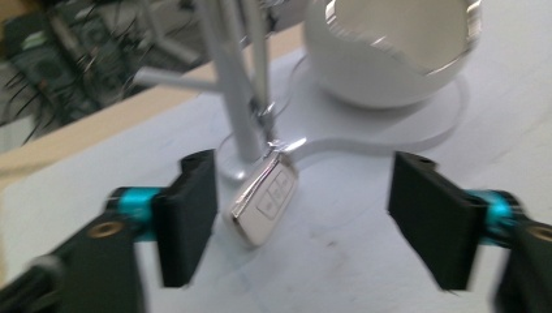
<question>distance camera pixel (72, 76)
Options: 73.9 centimeters | 115.0 centimeters | 179.0 centimeters | 47.5 centimeters</question>
<answer>115.0 centimeters</answer>
<question>how far pixel (369, 197) from pixel (422, 125)
Options: 8.3 centimeters | 33.8 centimeters | 16.8 centimeters | 4.1 centimeters</question>
<answer>8.3 centimeters</answer>
<question>Which has the larger depth value, pixel (93, 111) or pixel (479, 99)?
Options: pixel (93, 111) | pixel (479, 99)</question>
<answer>pixel (93, 111)</answer>
<question>Nearer to camera: pixel (369, 197), or pixel (415, 31)?
Options: pixel (415, 31) | pixel (369, 197)</question>
<answer>pixel (369, 197)</answer>
<question>Figure out whether pixel (384, 63) or pixel (422, 125) is nearer the camera.
Options: pixel (422, 125) | pixel (384, 63)</question>
<answer>pixel (384, 63)</answer>
<question>Give an estimate of the distance between pixel (384, 63) and pixel (72, 76).
Options: 609.8 centimeters | 286.8 centimeters | 134.9 centimeters | 1296.2 centimeters</question>
<answer>134.9 centimeters</answer>
